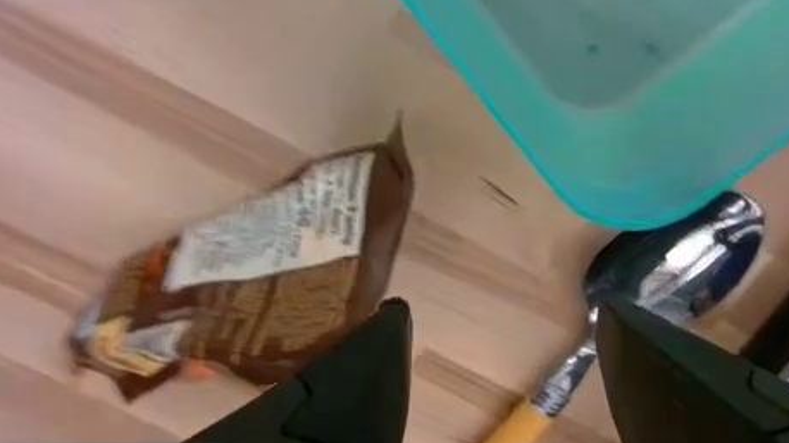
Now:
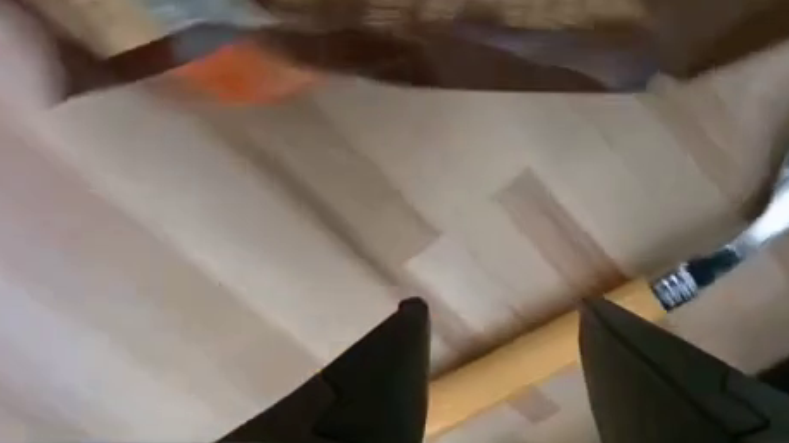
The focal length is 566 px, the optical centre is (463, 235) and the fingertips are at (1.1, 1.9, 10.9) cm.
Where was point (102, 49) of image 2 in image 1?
[143, 372]
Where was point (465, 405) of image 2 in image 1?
out of view
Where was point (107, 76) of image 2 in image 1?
[150, 383]
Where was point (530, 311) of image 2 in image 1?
[470, 436]
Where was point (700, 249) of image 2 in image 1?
[560, 364]
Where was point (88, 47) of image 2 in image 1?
[136, 372]
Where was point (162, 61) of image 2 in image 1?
[173, 370]
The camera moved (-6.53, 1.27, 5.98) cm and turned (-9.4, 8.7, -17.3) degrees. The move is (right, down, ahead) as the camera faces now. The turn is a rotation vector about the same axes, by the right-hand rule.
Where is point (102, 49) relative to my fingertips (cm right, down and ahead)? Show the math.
Same point in image 1: (143, 372)
Lens distortion: small
Without the rotation = (143, 372) rotated by (9.4, -8.7, 17.3) degrees = (8, 164)
Disparity in y = 164 - 49 = 115 px
Pixels from centre = 164 - 235 = -71 px
Depth = (focal length * move down - pixels from centre * move ahead) / disparity = (566 * 1.27 - (-71) * 5.98) / 115 = (718.82 - (-424.58)) / 115 = 1143.4 / 115 = 9.9 cm
Right of the camera = (x - centre x) * depth / focal length = (102 - 463) * 9.9 / 566 = -6.3 cm
Down from the camera = (y - centre y) * depth / focal length = (49 - 235) * 9.9 / 566 = -3.3 cm
From the fingertips = (right, down, depth) - fingertips = (-6.3, -3.3, 9.9) - (1.1, 1.9, 10.9) = (-7.4, -5.2, -1.0) cm
Between the fingers? no
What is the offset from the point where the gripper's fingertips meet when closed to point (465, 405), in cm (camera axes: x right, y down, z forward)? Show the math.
Same point in image 1: out of view, so can't triangulate
Depth ~ 16.6 cm
Right of the camera = (x - centre x) * depth / focal length = (465 - 463) * 16.6 / 566 = 0.1 cm
Down from the camera = (y - centre y) * depth / focal length = (405 - 235) * 16.6 / 566 = 5.0 cm
From the fingertips = (right, down, depth) - fingertips = (0.1, 5.0, 16.6) - (1.1, 1.9, 10.9) = (-1.0, 3.1, 5.7) cm
Between the fingers? no
